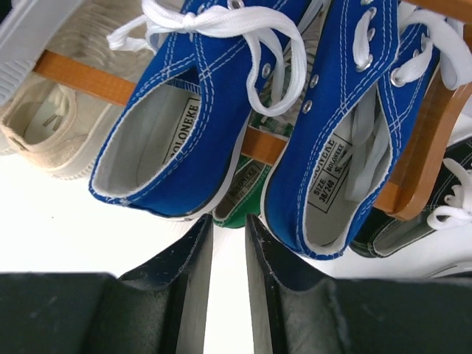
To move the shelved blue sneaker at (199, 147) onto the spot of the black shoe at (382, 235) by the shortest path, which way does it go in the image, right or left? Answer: Right.
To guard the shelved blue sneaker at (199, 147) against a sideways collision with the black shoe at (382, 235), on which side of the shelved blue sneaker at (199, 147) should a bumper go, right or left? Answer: Right.
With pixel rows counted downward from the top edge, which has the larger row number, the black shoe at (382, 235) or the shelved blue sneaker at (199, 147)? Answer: The black shoe.
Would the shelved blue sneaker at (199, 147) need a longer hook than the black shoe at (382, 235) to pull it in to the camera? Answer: No.
